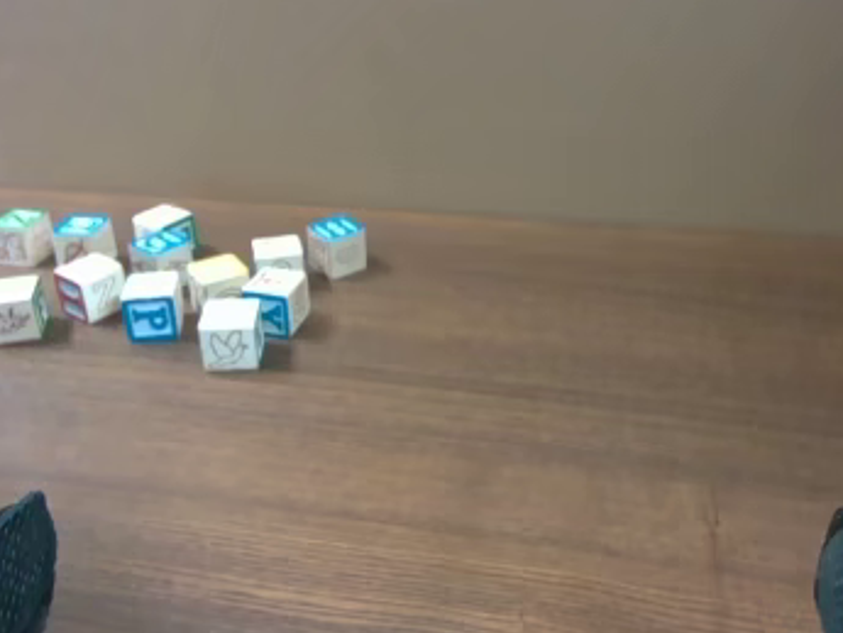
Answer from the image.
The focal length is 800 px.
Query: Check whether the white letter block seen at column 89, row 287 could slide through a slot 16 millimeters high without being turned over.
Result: no
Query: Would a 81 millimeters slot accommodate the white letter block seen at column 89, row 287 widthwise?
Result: yes
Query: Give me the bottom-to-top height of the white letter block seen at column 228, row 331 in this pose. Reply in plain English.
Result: The white letter block seen at column 228, row 331 stands 30 millimeters high.
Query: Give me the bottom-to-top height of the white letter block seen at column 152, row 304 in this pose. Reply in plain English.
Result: In this pose, the height of the white letter block seen at column 152, row 304 is 31 millimeters.
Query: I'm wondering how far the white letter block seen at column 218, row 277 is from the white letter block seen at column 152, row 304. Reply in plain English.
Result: The direct distance between the white letter block seen at column 152, row 304 and the white letter block seen at column 218, row 277 works out to 41 millimeters.
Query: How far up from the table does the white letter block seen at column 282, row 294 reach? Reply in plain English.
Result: The white letter block seen at column 282, row 294 stands 30 millimeters high.
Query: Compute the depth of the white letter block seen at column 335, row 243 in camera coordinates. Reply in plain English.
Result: Looking through the camera, the white letter block seen at column 335, row 243 is about 525 millimeters away.
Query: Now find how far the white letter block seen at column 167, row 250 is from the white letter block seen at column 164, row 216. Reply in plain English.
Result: The Euclidean distance from the white letter block seen at column 164, row 216 to the white letter block seen at column 167, row 250 measures 47 millimeters.
